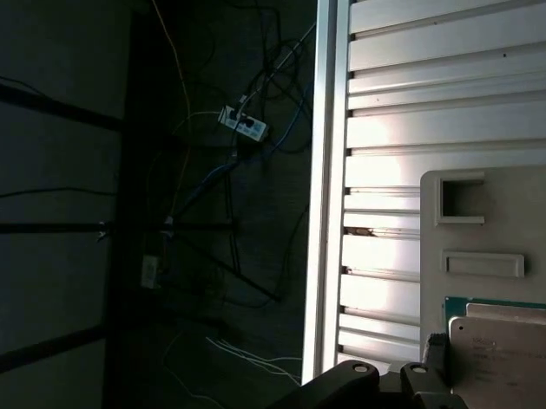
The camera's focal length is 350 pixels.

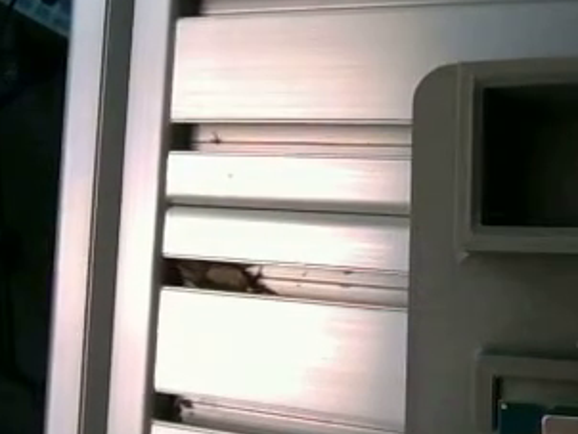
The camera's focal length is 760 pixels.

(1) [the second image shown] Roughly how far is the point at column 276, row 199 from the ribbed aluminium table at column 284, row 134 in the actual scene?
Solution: around 2.0 centimetres
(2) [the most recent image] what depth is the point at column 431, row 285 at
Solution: around 18.0 centimetres
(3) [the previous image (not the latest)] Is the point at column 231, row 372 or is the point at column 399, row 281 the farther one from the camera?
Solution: the point at column 231, row 372
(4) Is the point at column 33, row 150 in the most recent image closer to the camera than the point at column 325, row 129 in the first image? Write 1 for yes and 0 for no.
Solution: 0
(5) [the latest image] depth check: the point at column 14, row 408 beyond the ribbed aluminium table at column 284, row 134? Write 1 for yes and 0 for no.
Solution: 1
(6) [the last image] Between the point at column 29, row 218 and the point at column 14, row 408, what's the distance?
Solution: around 31.1 centimetres
